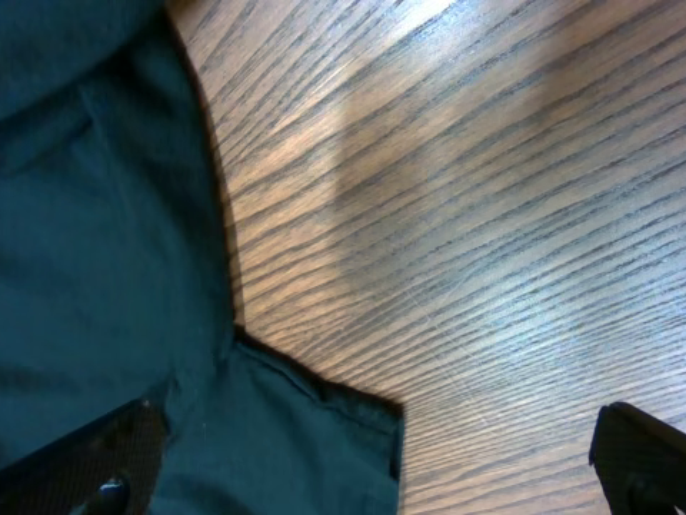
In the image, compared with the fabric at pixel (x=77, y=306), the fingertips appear lower.
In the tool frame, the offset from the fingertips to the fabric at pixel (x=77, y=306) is 13.6cm left, 3.6cm down and 10.7cm forward.
